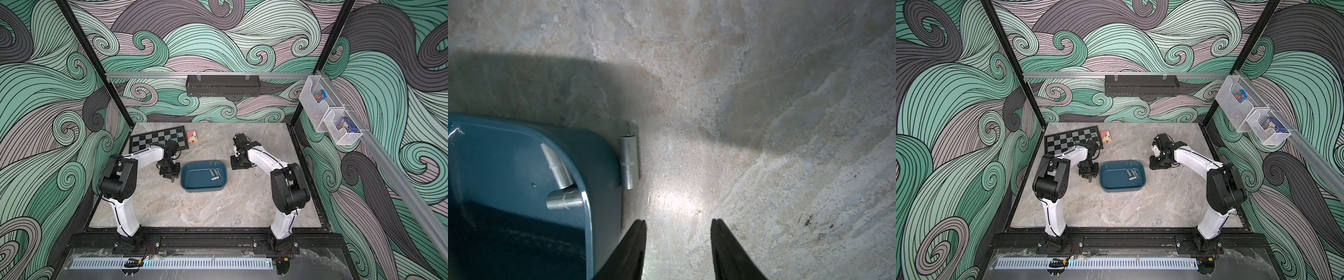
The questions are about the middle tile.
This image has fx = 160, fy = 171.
Need to align with the outer socket seen at (628, 164): what's my horizontal and vertical correction (inches)? Leave out the unit. Use signs: + is right and down. -> (-1.7, -0.2)
distance camera the outer socket seen at (628, 164)
I need it in inches. Leave out the unit. -> 5.6
